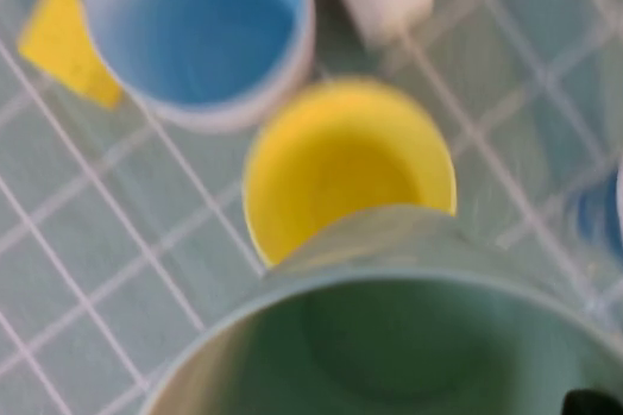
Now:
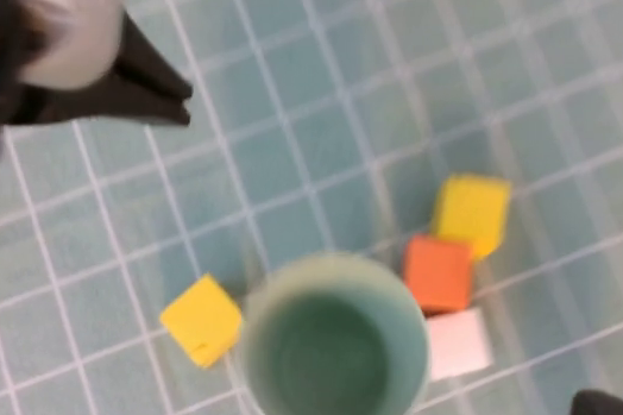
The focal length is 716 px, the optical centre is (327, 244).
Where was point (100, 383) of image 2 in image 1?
[1, 158]
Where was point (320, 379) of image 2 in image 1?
[240, 80]
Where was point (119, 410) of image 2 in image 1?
[32, 182]
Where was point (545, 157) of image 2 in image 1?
out of view
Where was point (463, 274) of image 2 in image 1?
out of view
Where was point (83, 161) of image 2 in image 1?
out of view
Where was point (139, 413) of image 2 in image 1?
[55, 179]
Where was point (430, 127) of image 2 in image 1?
out of view
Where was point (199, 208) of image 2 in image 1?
out of view
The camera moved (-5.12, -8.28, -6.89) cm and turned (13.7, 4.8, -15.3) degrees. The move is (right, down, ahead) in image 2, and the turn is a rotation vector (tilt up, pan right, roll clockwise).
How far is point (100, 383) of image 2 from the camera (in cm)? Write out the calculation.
Same point in image 1: (1, 158)
Lens distortion: small
Corrected for the turn = (1, 158) rotated by (-13.7, -4.8, 15.3) degrees = (-56, 234)
Parallax in x = -56 − 100 = -156 px
Pixels from centre = -56 − 327 = -383 px
Depth = (focal length × move right − pixels from centre × move ahead) ÷ parallax = (716 × (-5.12) − (-383) × (-6.89)) ÷ (-156) = (-3665.92 − 2638.87) ÷ (-156) = -6304.79 ÷ (-156) = 40.4 cm
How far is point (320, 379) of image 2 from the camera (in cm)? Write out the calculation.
Same point in image 1: (240, 80)
Lens distortion: small
Corrected for the turn = (240, 80) rotated by (-13.7, -4.8, 15.3) degrees = (206, 227)
Parallax in y = 227 − 379 = -152 px
Pixels from centre = 227 − 244 = -17 px
Depth = (focal length × move down − pixels from centre × move ahead) ÷ parallax = (716 × (-8.28) − (-17) × (-6.89)) ÷ (-152) = (-5928.48 − 117.13) ÷ (-152) = -6045.61 ÷ (-152) = 39.8 cm
